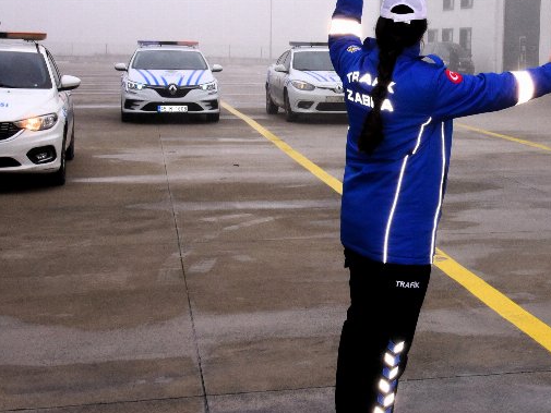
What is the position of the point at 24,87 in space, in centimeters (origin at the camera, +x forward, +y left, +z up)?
(1201, 276, 131)

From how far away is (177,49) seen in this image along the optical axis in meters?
21.4

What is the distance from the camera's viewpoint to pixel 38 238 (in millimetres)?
8808

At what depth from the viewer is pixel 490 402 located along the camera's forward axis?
4.74m

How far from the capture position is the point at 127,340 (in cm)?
583

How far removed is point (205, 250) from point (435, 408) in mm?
3814

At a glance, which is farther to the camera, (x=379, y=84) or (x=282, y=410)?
(x=282, y=410)

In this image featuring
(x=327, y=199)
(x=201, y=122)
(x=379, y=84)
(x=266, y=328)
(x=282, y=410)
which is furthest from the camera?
(x=201, y=122)

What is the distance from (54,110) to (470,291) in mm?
6075

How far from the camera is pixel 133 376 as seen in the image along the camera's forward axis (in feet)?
17.1

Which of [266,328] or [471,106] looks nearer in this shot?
[471,106]

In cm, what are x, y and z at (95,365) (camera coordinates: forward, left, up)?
(538, 89, -79)

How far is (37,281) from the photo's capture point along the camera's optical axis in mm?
7252

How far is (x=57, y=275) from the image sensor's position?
7.44m

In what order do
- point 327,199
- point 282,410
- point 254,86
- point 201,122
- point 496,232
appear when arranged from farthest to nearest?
point 254,86 > point 201,122 > point 327,199 > point 496,232 > point 282,410

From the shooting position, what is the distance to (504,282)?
7104 millimetres

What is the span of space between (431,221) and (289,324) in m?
2.31

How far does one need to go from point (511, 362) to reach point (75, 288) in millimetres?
3004

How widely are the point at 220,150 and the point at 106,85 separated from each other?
21929 mm

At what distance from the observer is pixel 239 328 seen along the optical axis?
19.8 feet

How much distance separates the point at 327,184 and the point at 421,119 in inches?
319

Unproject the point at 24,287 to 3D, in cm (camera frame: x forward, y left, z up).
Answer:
(710, 163, -52)

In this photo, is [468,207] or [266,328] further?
[468,207]
